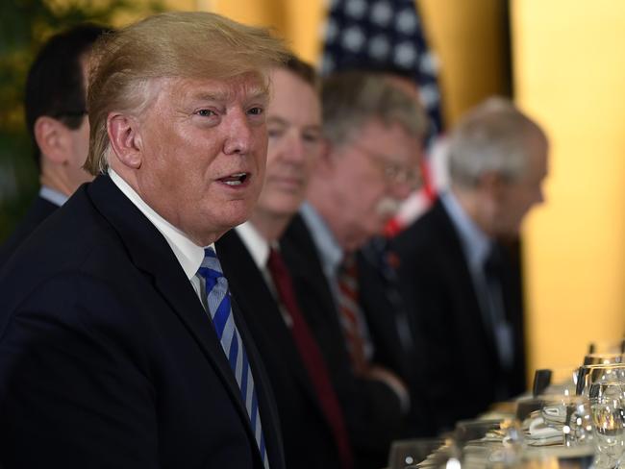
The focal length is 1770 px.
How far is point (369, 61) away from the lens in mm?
8360

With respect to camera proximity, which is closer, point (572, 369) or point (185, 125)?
point (185, 125)

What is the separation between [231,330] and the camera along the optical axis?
353 cm

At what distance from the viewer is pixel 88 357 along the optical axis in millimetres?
2874

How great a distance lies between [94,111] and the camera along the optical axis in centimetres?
346

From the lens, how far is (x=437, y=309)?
8.35 m

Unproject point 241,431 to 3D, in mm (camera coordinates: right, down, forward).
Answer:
(-127, 355, 3186)

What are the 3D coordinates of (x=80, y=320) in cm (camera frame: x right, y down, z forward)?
(-38, 14, 289)

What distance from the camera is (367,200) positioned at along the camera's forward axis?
22.8 ft

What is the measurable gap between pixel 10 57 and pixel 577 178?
5.37 meters

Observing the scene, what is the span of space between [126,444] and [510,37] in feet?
33.0

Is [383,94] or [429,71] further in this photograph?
[429,71]

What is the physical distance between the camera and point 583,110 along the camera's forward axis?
476 inches

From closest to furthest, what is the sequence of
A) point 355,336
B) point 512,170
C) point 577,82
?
point 355,336 → point 512,170 → point 577,82

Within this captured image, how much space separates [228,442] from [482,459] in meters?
0.70

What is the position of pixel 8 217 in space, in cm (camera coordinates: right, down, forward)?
(-134, -7, 781)

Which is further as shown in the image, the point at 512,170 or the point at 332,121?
the point at 512,170

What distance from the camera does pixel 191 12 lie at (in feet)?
11.3

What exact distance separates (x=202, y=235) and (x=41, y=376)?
0.69m

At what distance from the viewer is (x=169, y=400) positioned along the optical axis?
306cm

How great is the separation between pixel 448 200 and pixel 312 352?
3.56 m

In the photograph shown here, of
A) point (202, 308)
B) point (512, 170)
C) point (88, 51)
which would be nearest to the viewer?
point (202, 308)

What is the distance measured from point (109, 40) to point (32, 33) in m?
4.56
